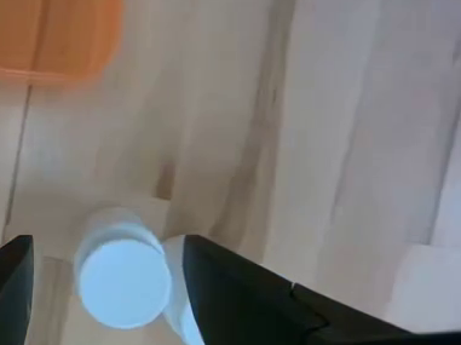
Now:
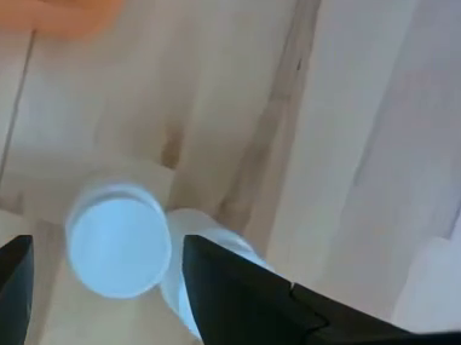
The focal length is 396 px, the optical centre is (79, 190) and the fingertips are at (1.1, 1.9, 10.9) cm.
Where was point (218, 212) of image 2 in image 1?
[212, 234]
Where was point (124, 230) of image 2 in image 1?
[127, 267]
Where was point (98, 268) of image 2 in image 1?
[106, 303]
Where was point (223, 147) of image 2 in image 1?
[213, 173]
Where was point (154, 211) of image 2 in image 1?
[154, 248]
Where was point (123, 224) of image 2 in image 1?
[126, 261]
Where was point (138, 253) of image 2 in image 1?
[141, 288]
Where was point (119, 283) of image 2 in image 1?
[125, 315]
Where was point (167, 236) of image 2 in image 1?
[166, 270]
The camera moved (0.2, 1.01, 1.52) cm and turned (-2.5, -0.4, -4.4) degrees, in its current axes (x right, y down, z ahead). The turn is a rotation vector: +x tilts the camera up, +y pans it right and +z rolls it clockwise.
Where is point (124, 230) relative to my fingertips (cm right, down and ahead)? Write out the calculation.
In image 1: (127, 267)
Lens distortion: small
With the camera's turn undone = (127, 267) rotated by (2.5, 0.4, 4.4) degrees = (124, 253)
Parallax in y = 253 - 230 = 23 px
Pixels from centre = 253 - 190 = 63 px
Depth = (focal length · move down - pixels from centre · move ahead) / parallax = (396 · 1.01 - 63 · 1.52) / 23 = (399.96 - 95.76) / 23 = 304.2 / 23 = 13.2 cm
Right of the camera = (x - centre x) · depth / focal length = (124 - 79) · 13.2 / 396 = 1.5 cm
Down from the camera = (y - centre y) · depth / focal length = (230 - 190) · 13.2 / 396 = 1.3 cm
Offset = (right, down, depth) - fingertips = (1.5, 1.3, 13.2) - (1.1, 1.9, 10.9) = (0.4, -0.6, 2.3) cm
If I closed now, would that point be between the fingertips? no
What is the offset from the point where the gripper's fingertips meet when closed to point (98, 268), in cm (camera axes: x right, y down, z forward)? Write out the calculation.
In image 1: (106, 303)
Lens distortion: small
With the camera's turn undone = (106, 303) rotated by (2.5, 0.4, 4.4) degrees = (100, 286)
Parallax in y = 286 - 268 = 18 px
Pixels from centre = 286 - 190 = 96 px
Depth = (focal length · move down - pixels from centre · move ahead) / parallax = (396 · 1.01 - 96 · 1.52) / 18 = (399.96 - 145.92) / 18 = 254.04 / 18 = 14.1 cm
Right of the camera = (x - centre x) · depth / focal length = (98 - 79) · 14.1 / 396 = 0.7 cm
Down from the camera = (y - centre y) · depth / focal length = (268 - 190) · 14.1 / 396 = 2.8 cm
Offset = (right, down, depth) - fingertips = (0.7, 2.8, 14.1) - (1.1, 1.9, 10.9) = (-0.4, 0.9, 3.2) cm
If I closed now, would that point be between the fingertips? no
